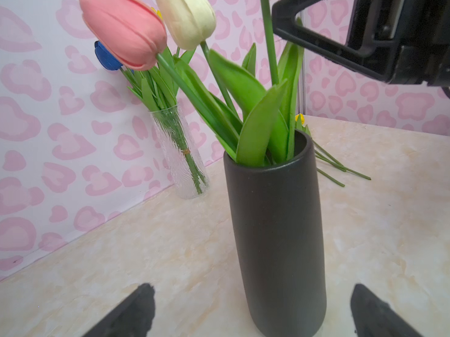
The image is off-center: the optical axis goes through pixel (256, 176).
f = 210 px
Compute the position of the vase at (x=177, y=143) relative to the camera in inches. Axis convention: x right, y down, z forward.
[-6.3, -2.8, 17.7]
